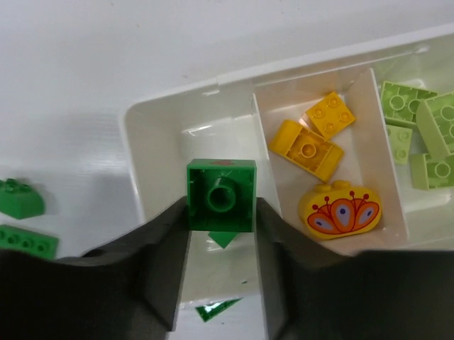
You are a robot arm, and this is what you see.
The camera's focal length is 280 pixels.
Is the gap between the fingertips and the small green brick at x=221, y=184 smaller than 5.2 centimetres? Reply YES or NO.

YES

